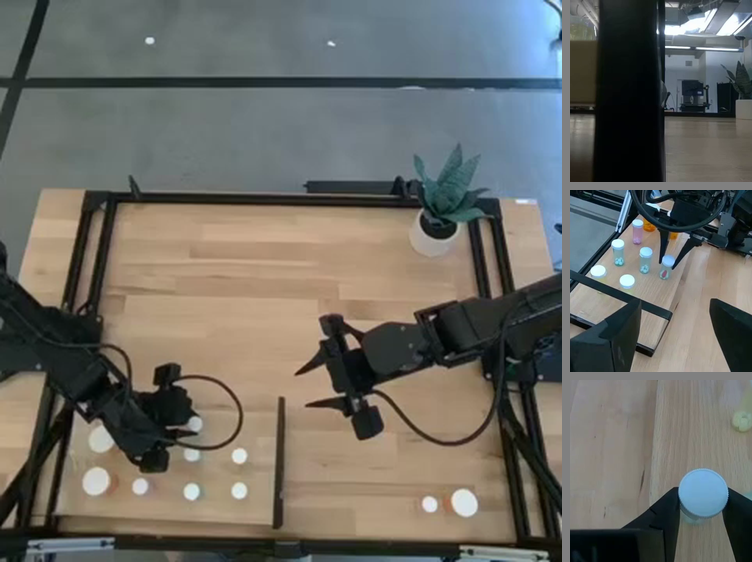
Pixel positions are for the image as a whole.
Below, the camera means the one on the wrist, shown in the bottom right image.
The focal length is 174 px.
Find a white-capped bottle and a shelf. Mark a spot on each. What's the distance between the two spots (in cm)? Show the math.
White-capped bottle: pixel (702, 493), depth: about 9.1 cm
Shelf: pixel (693, 433), depth: about 17.3 cm
Difference in the image plane: about 4.8 cm
Depth difference = 17.3 - 9.1 = 8.2 cm
Total distance = sqrt(difference in the image plane^2 + depth difference^2) = sqrt(4.8^2 + 8.2^2) = 9.5 cm
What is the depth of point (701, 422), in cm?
17.8
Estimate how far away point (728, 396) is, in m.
0.190
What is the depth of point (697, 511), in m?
0.087
